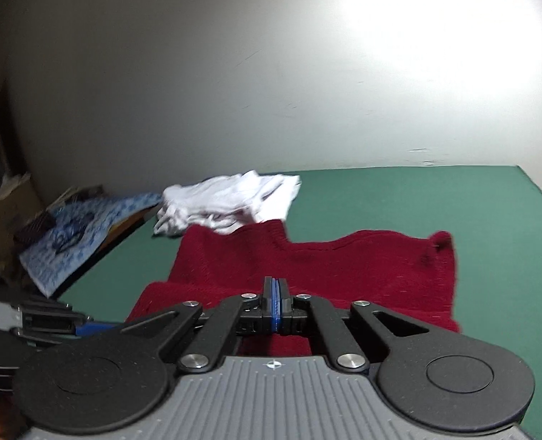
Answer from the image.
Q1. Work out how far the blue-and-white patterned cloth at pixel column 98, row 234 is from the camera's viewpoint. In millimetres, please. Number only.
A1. 561

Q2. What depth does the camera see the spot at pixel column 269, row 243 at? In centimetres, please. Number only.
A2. 35.4

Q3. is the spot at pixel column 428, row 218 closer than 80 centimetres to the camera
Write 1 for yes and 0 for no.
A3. 1

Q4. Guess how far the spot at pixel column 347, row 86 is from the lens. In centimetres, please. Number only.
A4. 49.0

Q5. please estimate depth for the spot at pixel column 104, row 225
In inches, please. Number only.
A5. 23.2

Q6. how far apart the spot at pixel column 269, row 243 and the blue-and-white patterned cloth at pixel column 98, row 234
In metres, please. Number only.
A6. 0.470

